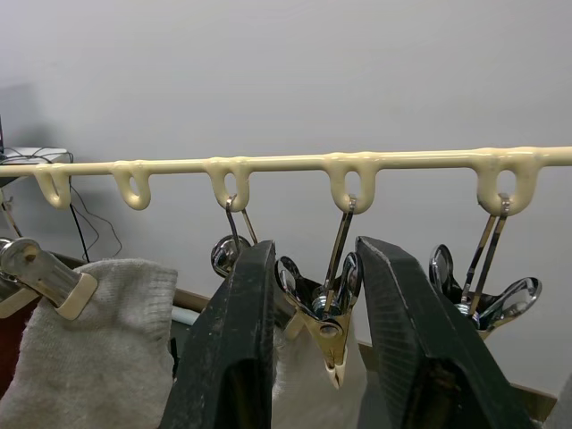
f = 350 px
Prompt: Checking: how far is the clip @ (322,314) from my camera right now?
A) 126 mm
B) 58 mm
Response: A

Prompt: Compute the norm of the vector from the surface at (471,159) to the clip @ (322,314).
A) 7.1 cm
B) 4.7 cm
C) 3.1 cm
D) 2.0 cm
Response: A

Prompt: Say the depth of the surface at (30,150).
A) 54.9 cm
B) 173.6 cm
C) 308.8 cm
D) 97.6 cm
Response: D

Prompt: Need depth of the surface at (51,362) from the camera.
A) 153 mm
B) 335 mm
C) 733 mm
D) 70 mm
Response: A

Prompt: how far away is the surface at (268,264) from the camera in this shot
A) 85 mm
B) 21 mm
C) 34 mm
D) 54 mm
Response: A

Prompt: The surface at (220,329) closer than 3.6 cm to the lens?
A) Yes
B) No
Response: B

